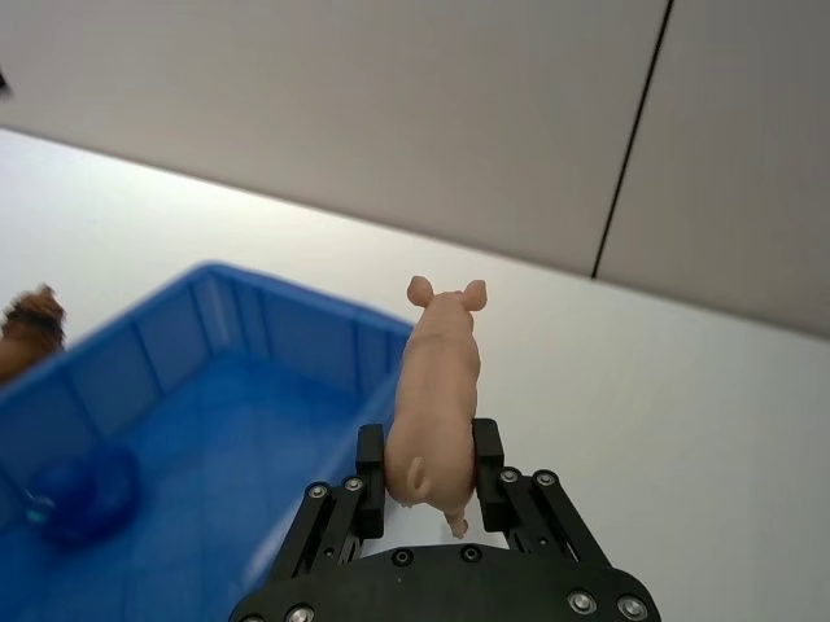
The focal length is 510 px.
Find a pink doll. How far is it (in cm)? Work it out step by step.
Pixel: (440, 385)
Opposite edges: (396, 402), (476, 408)
Size in the image = √((476 - 396)² + (408 - 402)²) = 80 px
Real size ≈ 2.7 cm
Depth = focal length · real size / size in the image = 510 · 2.7 / 80 = 17.2 cm
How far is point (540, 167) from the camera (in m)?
0.46
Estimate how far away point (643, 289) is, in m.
0.47
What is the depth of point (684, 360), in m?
0.40
